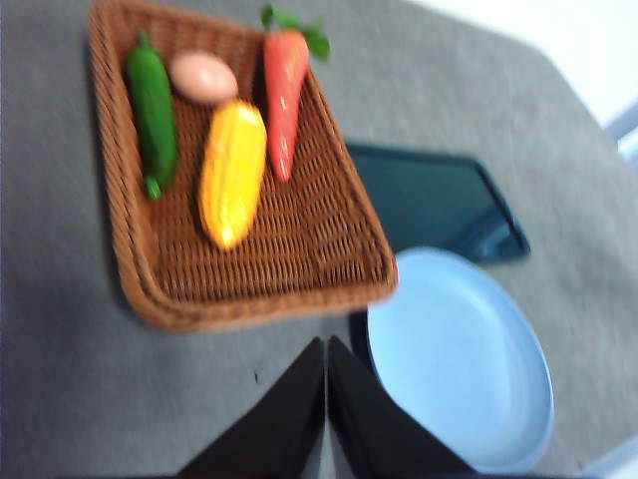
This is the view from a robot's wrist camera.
aim check on the corn at pixel (235, 144), tolerance 30 mm
True or false?
False
What is the green pepper at pixel (150, 87)'s position relative to the fingertips, in the tool frame? Measure in mm.
140 left; 58 up; 272 forward
Is the gripper going to be short of the corn at pixel (235, 144) even after moving 500 mm in the direction it points? True or false?
False
Along the gripper's pointing direction, how far is the fingertip plane from the basket at pixel (315, 254)? Measure in mm. Leave out the unit.
254
